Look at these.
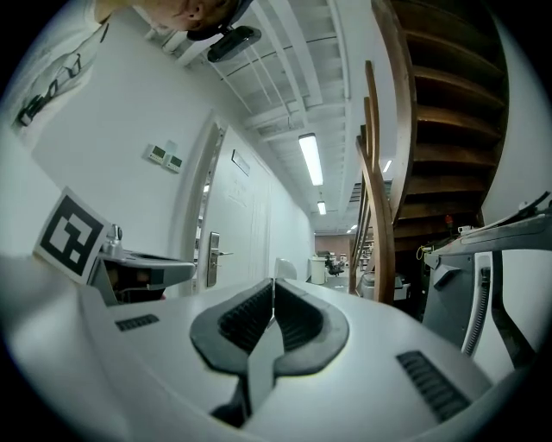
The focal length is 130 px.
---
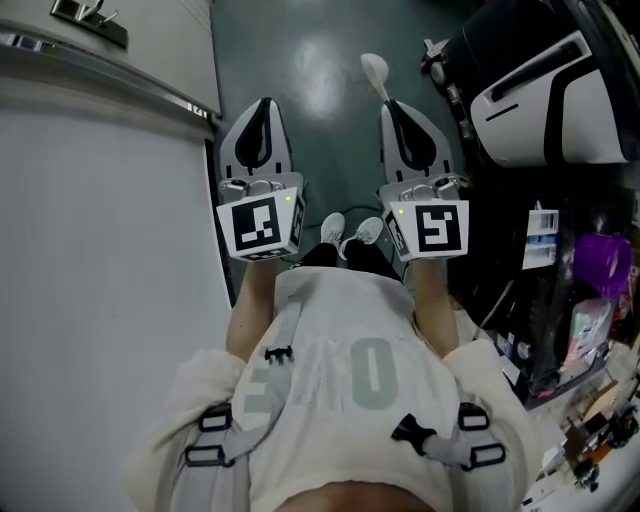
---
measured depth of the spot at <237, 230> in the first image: 1.031 m
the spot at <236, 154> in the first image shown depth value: 1.042 m
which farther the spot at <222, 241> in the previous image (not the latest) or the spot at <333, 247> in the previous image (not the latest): the spot at <333, 247> in the previous image (not the latest)
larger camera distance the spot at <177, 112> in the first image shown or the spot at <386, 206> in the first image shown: the spot at <386, 206> in the first image shown
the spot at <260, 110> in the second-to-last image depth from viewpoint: 1.206 m
